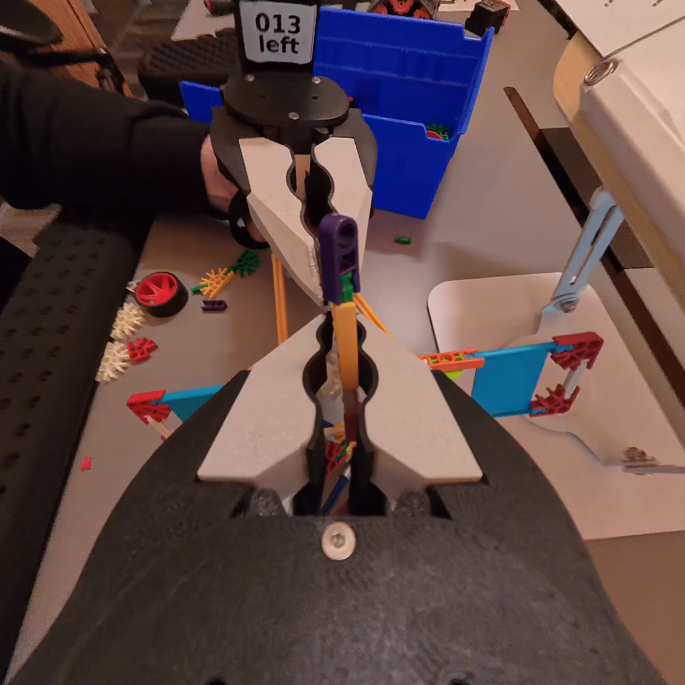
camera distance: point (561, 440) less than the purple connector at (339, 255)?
no
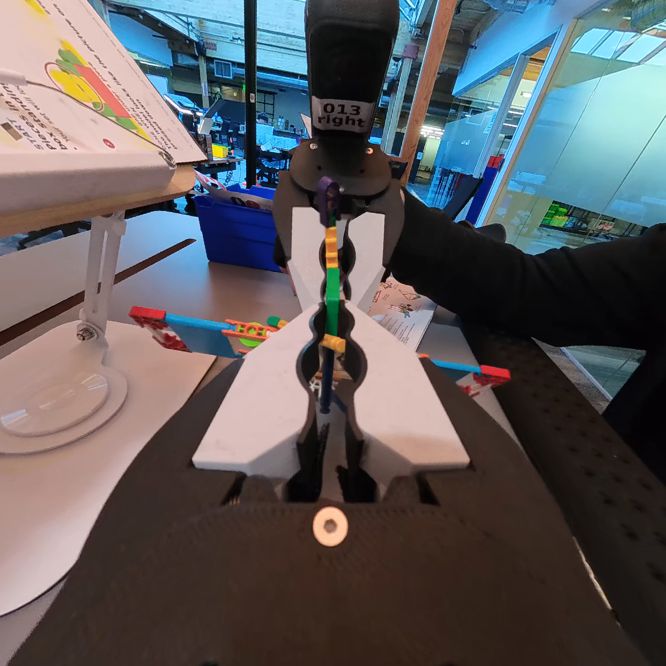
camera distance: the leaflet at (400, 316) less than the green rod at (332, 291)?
no
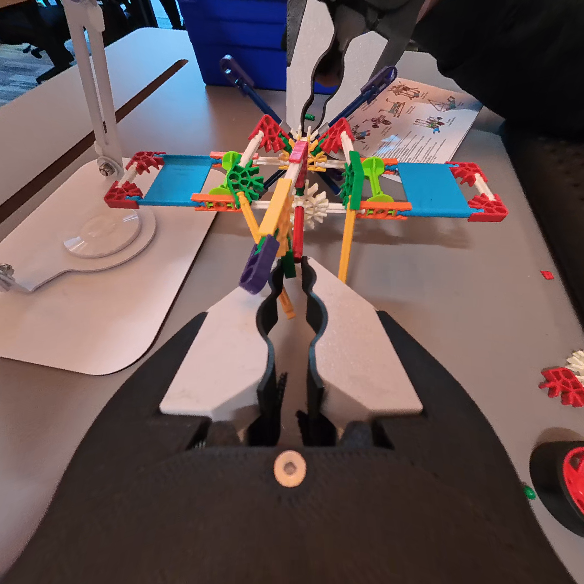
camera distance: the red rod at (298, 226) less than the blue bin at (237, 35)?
yes
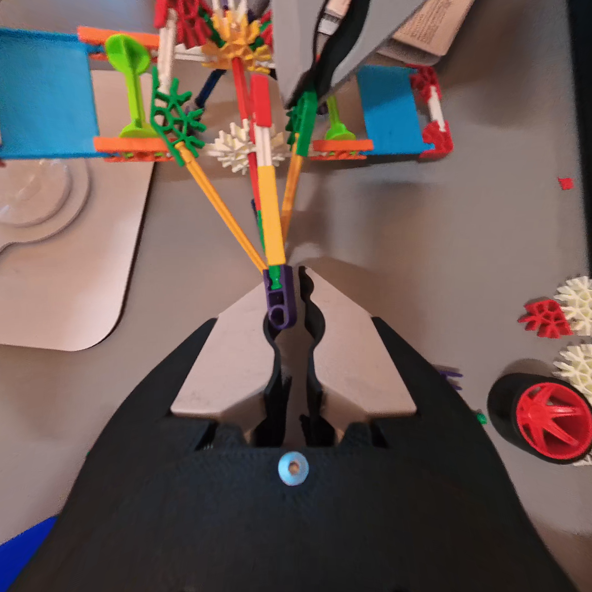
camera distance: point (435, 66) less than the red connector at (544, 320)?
no
